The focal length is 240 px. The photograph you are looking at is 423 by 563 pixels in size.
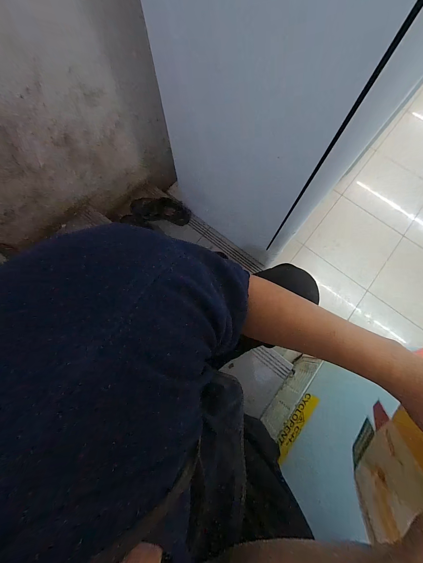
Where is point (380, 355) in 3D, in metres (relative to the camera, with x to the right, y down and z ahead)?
(0.170, 0.074, 0.238)

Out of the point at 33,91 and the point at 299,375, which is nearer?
the point at 33,91

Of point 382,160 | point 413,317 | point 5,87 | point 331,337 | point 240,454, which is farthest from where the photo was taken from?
point 382,160

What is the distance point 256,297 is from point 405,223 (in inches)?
56.87

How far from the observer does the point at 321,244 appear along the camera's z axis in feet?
4.170

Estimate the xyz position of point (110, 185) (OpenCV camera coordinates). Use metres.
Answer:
(-0.416, -0.394, 0.974)

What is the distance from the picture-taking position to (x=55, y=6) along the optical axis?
0.539 m

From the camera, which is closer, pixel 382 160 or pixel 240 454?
pixel 240 454

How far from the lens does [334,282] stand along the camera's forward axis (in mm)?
1208

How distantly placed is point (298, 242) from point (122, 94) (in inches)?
38.86

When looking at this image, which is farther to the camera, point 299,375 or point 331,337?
point 299,375

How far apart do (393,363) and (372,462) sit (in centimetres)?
22.2

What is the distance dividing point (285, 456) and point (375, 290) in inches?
37.71

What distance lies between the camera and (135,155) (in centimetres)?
97.5

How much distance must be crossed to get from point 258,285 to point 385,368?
0.514 feet

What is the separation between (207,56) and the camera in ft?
1.891

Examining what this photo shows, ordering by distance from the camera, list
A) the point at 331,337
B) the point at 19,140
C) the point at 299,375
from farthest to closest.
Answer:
the point at 299,375, the point at 19,140, the point at 331,337

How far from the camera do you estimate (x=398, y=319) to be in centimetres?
117.9

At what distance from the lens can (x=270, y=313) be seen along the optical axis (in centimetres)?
29.4

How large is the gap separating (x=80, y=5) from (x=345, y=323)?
902 millimetres

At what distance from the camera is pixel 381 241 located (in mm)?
1238

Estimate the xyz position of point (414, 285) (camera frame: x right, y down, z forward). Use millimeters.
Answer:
(1019, 20, 1185)

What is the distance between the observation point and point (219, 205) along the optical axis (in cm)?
98.3
